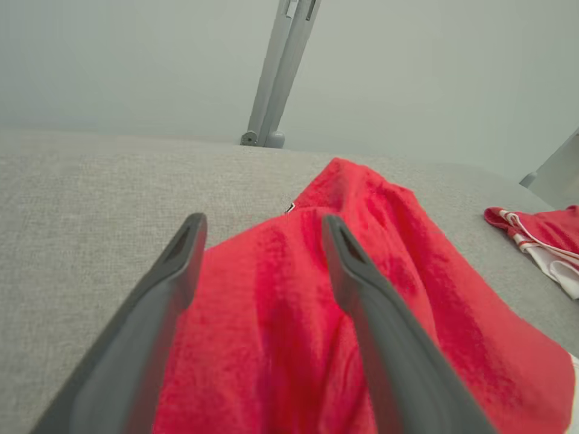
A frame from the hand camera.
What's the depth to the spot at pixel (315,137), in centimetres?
70.8 centimetres.
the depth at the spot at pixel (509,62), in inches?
27.5 inches.
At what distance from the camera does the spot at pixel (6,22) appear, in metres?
0.364 metres.
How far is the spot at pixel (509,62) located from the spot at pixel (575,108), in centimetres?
32.2 centimetres.
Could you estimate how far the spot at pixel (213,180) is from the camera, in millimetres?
260 millimetres.
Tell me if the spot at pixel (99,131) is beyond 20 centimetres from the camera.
Yes.
